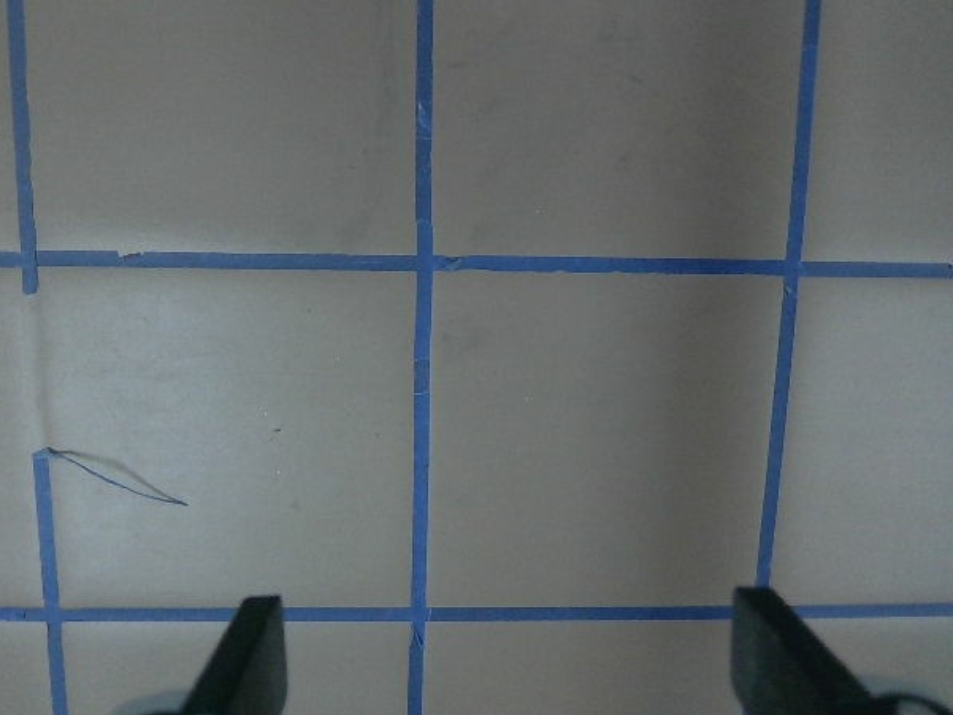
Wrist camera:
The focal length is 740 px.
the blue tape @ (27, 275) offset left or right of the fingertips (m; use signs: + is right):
-0.275
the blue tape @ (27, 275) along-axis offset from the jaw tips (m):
0.306
